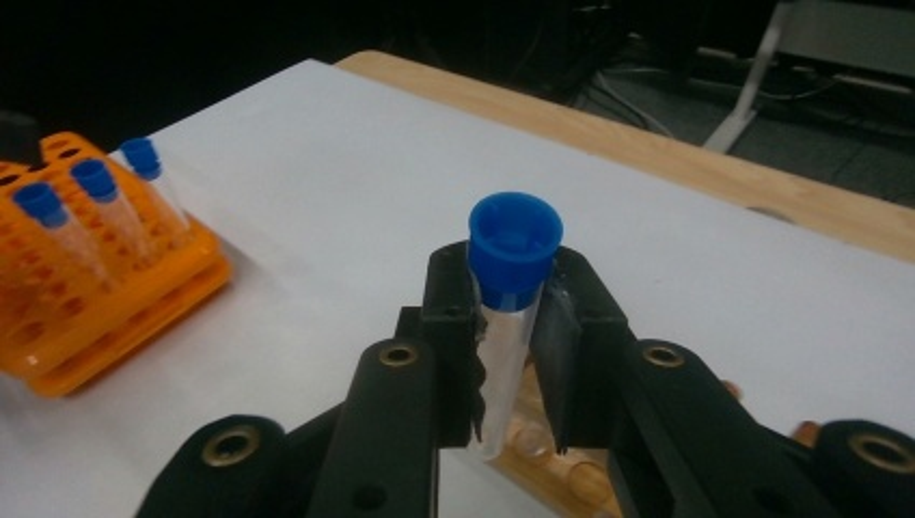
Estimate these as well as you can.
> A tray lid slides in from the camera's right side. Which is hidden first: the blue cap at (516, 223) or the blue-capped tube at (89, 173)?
the blue cap
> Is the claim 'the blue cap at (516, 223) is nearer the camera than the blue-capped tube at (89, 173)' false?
no
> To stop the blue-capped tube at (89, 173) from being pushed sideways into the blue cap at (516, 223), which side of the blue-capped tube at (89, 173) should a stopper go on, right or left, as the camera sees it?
right
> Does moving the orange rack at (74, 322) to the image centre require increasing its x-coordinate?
yes
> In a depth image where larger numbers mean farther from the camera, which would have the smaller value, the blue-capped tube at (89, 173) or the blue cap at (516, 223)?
the blue cap
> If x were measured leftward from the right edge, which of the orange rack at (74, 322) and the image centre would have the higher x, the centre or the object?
the object
